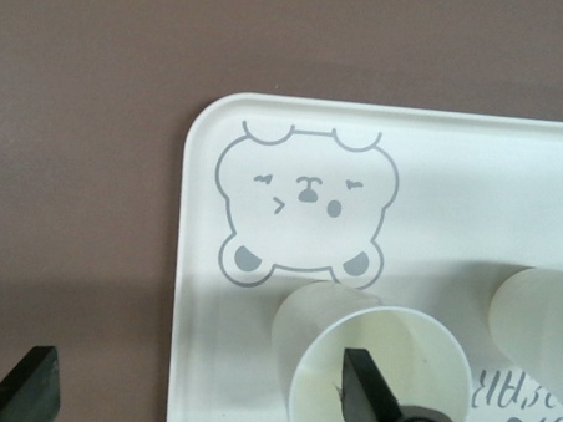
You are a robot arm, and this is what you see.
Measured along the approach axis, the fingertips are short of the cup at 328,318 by 3.9 cm.
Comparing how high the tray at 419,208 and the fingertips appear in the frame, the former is higher.
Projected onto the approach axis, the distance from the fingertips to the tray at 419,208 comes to 11.5 cm.
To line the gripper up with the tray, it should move 11.8 cm to the right and 4.3 cm up.
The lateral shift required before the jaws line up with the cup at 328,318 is 5.1 cm to the right.
